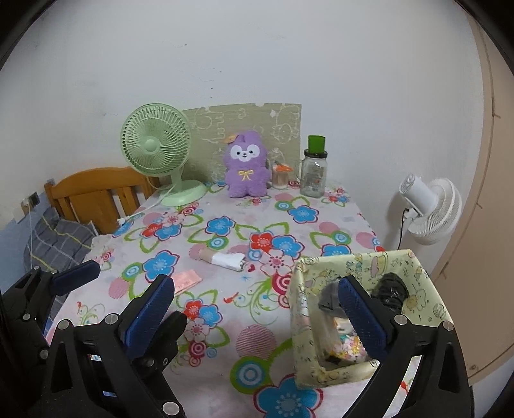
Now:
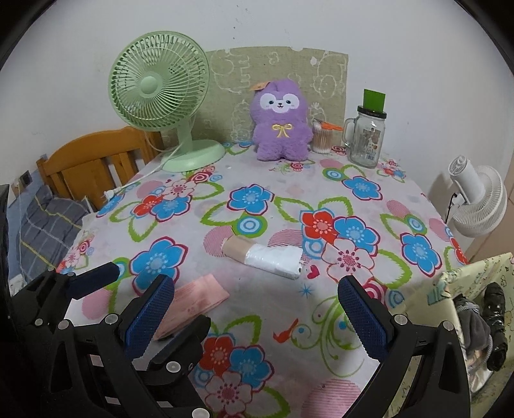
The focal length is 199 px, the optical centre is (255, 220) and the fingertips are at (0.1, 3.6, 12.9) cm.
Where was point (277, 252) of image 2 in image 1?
[229, 256]
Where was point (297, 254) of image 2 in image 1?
[240, 257]
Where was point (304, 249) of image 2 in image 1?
[248, 256]
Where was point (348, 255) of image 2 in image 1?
[276, 258]
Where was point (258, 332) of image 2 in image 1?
[215, 298]
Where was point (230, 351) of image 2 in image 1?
[199, 307]
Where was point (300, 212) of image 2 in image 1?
[250, 233]
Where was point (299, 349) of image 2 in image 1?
[237, 307]
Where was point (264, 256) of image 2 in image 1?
[221, 259]
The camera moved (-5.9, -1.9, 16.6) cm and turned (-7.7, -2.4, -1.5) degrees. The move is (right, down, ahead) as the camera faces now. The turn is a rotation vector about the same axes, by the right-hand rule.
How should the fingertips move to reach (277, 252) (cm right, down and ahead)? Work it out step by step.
In image 1: (229, 256)
Lens distortion: small
Without the rotation = (229, 256) rotated by (7.7, 2.4, 1.5) degrees = (237, 228)
Parallax in x = 237 - 277 = -40 px
Pixels from centre = 237 - 255 = -18 px
Depth = (focal length × move right - pixels from centre × move ahead) / parallax = (199 × (-5.9) - (-18) × 16.6) / (-40) = (-1174.1 - (-298.8)) / (-40) = -875.3 / (-40) = 21.9 cm
Right of the camera = (x - centre x) × depth / focal length = (277 - 255) × 21.9 / 199 = 2.4 cm
Down from the camera = (y - centre y) × depth / focal length = (252 - 220) × 21.9 / 199 = 3.5 cm
From the fingertips = (right, down, depth) - fingertips = (2.4, 3.5, 21.9) - (0.1, 3.6, 12.9) = (2.3, -0.1, 9.0) cm
Between the fingers? no
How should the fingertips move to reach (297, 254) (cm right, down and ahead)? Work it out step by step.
In image 1: (240, 257)
Lens distortion: small
Without the rotation = (240, 257) rotated by (7.7, 2.4, 1.5) degrees = (248, 230)
Parallax in x = 248 - 297 = -49 px
Pixels from centre = 248 - 255 = -7 px
Depth = (focal length × move right - pixels from centre × move ahead) / parallax = (199 × (-5.9) - (-7) × 16.6) / (-49) = (-1174.1 - (-116.2)) / (-49) = -1057.9 / (-49) = 21.6 cm
Right of the camera ≈ 4.7 cm
Down from the camera ≈ 3.8 cm
From the fingertips = (right, down, depth) - fingertips = (4.7, 3.8, 21.6) - (0.1, 3.6, 12.9) = (4.6, 0.2, 8.7) cm
Between the fingers? no
